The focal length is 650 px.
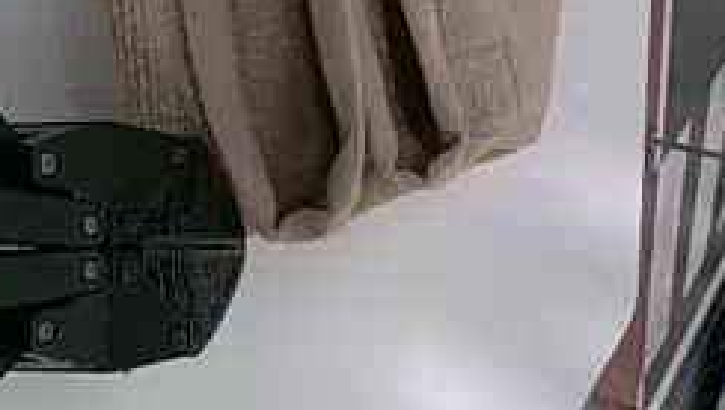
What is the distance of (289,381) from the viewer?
32.5cm

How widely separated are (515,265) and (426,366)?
10.9cm

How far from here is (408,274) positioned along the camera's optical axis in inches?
14.66

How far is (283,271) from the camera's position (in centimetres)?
30.2

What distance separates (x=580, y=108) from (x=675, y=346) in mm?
6015

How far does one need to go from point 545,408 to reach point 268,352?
39.5cm

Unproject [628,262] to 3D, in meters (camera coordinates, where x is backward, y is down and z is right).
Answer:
(-0.675, 0.063, 0.294)

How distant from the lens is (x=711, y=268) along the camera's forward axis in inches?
235.01

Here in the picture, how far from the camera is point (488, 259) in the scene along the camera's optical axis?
1.435 feet

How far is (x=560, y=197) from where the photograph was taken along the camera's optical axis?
0.491 meters

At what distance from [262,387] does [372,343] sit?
0.076 meters

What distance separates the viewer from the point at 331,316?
334 millimetres

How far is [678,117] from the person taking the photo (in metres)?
3.688

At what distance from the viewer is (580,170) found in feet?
1.659

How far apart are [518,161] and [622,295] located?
0.351 metres

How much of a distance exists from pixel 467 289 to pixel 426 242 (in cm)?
7.1

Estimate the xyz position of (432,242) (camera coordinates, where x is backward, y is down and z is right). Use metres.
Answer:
(-0.380, 0.022, 0.042)

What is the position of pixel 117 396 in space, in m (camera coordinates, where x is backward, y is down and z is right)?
(-0.261, 0.075, -0.094)
